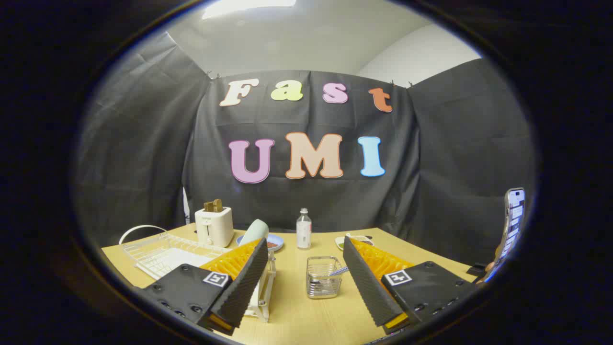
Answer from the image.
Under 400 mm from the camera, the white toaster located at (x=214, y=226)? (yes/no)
No.

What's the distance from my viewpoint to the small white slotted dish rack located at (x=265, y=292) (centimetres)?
27.6 cm.

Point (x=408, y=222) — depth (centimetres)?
106.5 cm.

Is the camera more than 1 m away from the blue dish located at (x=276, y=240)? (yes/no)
No.

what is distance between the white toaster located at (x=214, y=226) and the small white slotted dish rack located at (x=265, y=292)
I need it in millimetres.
345 mm.

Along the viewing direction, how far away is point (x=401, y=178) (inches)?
43.6 in.

